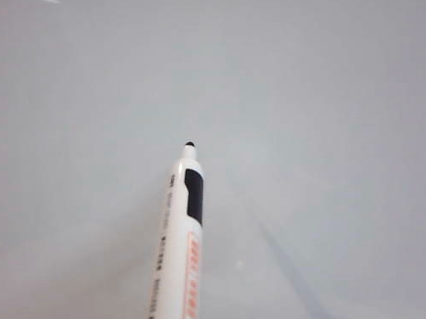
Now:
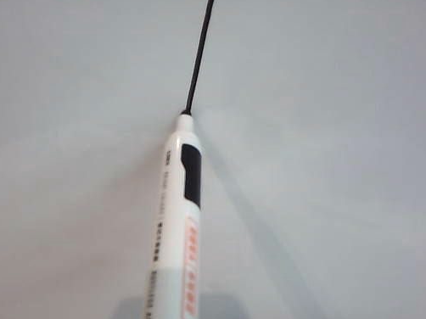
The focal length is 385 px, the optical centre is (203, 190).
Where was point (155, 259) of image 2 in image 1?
moved
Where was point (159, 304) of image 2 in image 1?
moved
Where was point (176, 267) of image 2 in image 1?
moved
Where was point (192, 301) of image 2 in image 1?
moved
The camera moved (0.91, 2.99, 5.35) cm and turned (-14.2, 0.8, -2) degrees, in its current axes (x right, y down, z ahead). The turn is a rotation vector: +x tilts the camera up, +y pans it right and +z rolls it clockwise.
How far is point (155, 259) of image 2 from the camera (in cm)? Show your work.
Same point in image 1: it moved, so can't triangulate
Depth ≈ 11.5 cm
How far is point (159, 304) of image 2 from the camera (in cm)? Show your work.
Same point in image 1: it moved, so can't triangulate
Depth ≈ 10.2 cm
